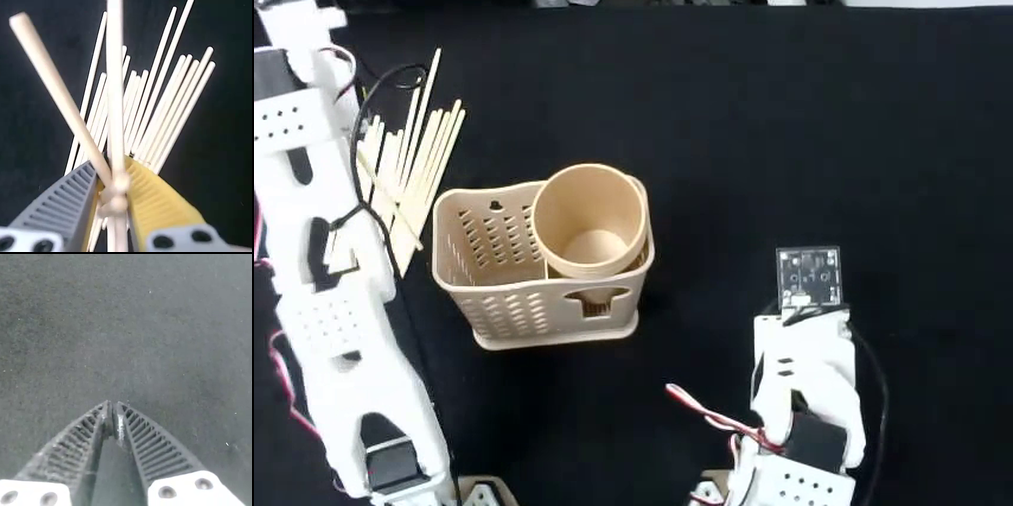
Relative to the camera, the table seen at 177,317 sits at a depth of 0.21 m.
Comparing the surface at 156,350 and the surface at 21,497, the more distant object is the surface at 156,350.
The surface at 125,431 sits 0.11 m from the camera.
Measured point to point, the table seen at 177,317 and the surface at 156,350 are 0.04 m apart.
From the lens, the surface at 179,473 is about 0.08 m away.
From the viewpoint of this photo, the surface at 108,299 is 0.20 m away.
